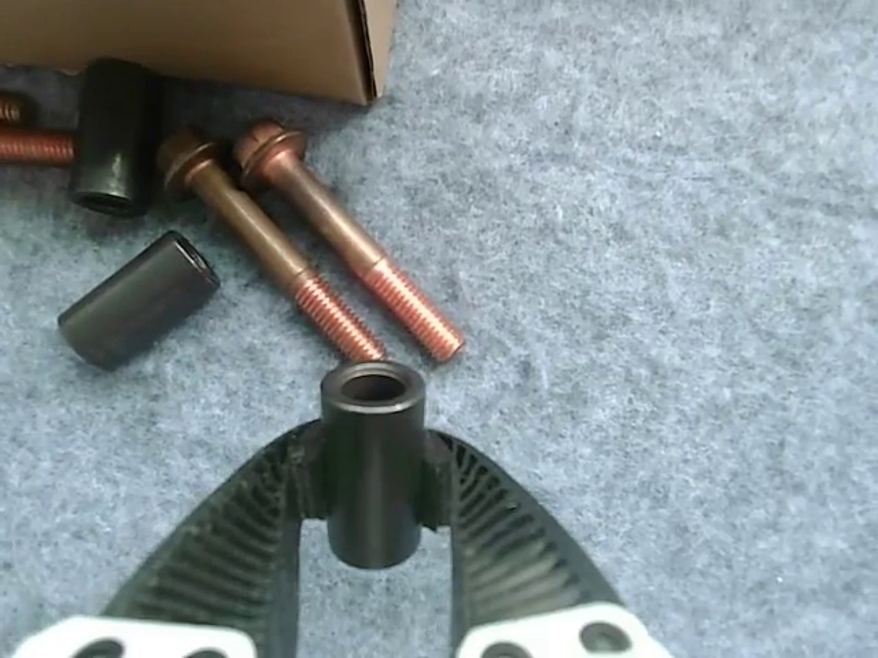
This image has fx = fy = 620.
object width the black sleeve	0.7 inches
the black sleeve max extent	1.5 inches
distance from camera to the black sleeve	4.1 inches
